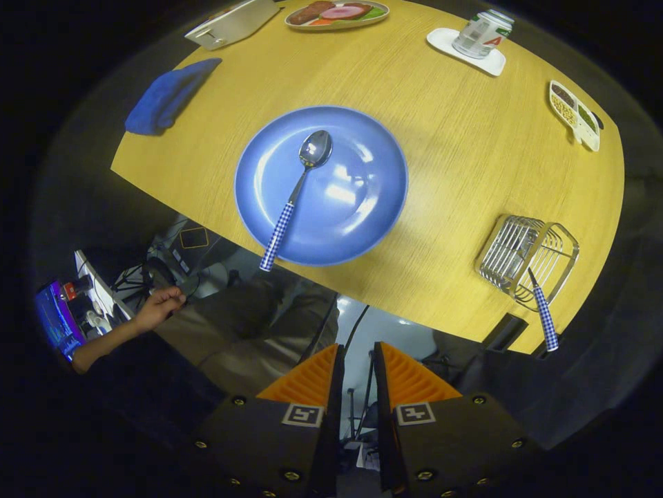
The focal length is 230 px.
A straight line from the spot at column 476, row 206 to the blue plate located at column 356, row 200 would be 16.1 centimeters long.
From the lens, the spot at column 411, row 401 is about 7.0 centimeters away.
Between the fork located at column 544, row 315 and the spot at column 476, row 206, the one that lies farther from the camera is the spot at column 476, row 206.
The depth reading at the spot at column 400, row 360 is 10.7 centimeters.
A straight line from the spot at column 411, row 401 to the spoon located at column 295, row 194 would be 24.8 centimeters long.
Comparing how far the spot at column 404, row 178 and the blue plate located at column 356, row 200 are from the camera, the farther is the blue plate located at column 356, row 200.
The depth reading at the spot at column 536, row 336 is 27.5 centimeters.
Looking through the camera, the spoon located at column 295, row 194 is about 25.5 centimeters away.
